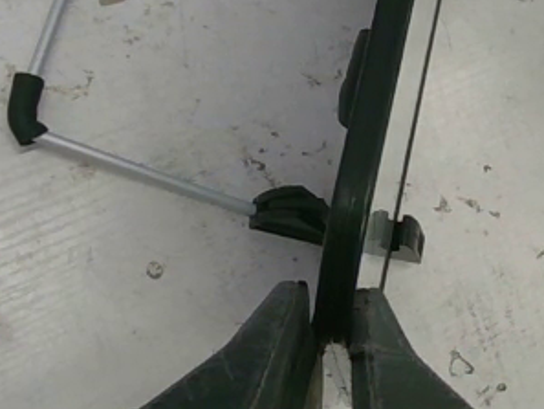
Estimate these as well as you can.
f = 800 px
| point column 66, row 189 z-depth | 30.6 cm |
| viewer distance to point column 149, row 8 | 33.0 cm |
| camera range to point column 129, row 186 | 31.5 cm |
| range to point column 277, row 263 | 32.9 cm |
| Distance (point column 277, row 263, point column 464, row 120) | 12.0 cm |
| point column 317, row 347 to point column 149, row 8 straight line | 23.3 cm |
